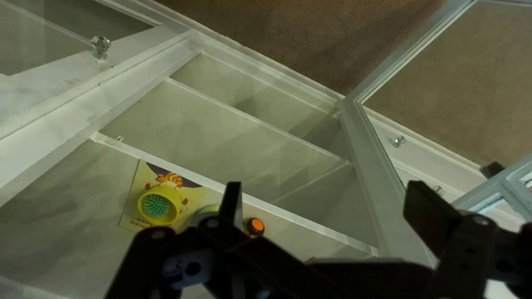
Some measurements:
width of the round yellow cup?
It measures about 6.0 cm.

